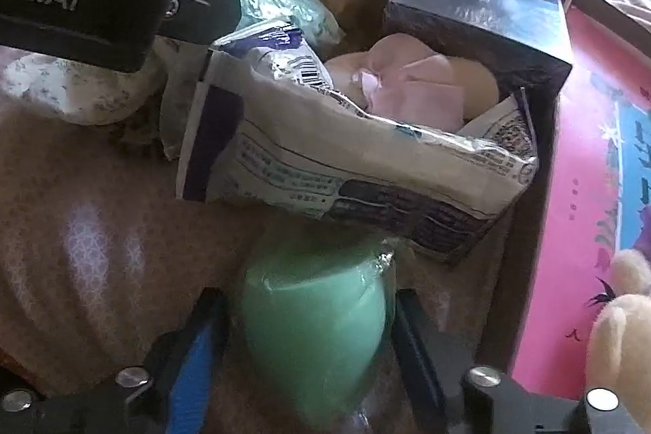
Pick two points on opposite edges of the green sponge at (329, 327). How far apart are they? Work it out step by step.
Actual size ~ 3.8 cm
Edges: (239, 318), (384, 333)
Size in the image = sqrt((384 - 239)**2 + (333 - 318)**2) = 146 px
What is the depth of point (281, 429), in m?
0.110
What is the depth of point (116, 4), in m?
0.055
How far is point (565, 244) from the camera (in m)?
0.146
